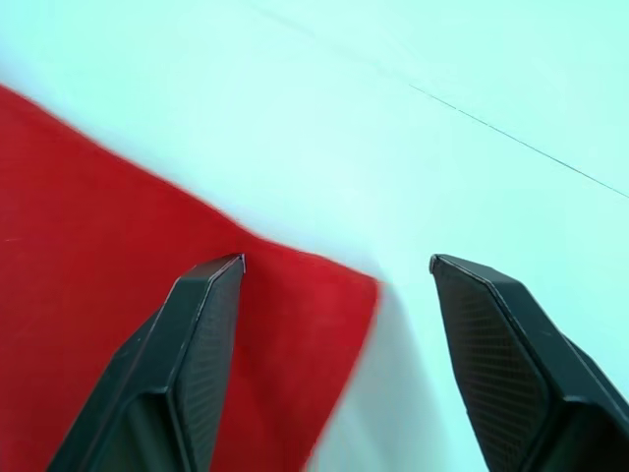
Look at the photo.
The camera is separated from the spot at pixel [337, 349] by 10.1 centimetres.
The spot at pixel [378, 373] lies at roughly 9.9 centimetres from the camera.
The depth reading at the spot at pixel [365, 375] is 9.9 centimetres.
